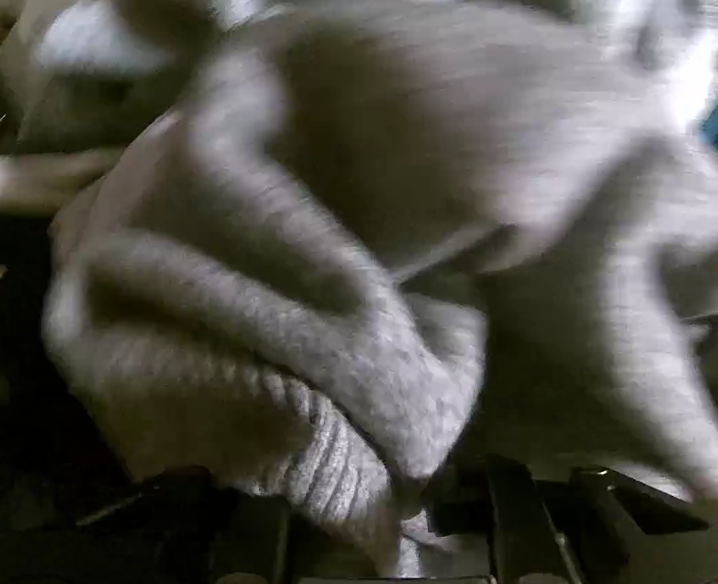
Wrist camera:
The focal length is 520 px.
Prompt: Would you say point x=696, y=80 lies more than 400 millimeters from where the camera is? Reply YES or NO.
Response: NO.

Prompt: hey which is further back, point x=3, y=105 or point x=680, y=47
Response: Point x=3, y=105.

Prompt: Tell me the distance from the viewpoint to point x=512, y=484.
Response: About 86 millimeters.

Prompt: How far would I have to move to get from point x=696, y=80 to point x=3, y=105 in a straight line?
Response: About 1147 millimeters.

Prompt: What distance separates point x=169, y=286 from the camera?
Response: About 98 millimeters.

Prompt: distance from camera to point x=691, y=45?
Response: About 169 millimeters.

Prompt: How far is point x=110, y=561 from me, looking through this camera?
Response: About 58 millimeters.

